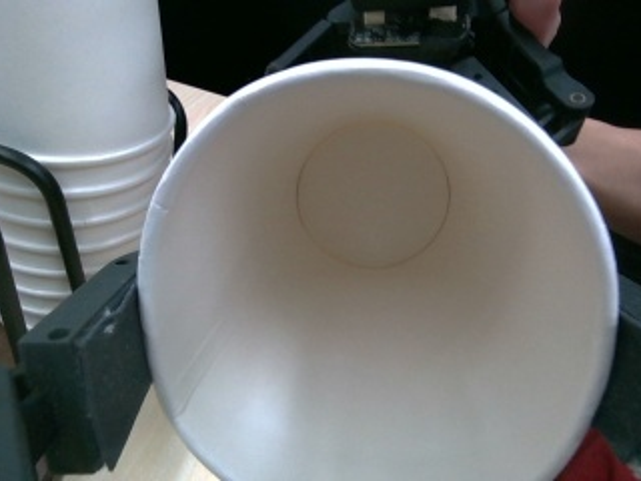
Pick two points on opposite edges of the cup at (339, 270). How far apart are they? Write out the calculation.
Physical span ≈ 7.2 cm
Edge pixels: (139, 270), (613, 270)
Apparent span = 613 − 139 = 474 px
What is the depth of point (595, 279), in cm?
6.3
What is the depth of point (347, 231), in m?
0.136
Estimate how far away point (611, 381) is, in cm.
6.4
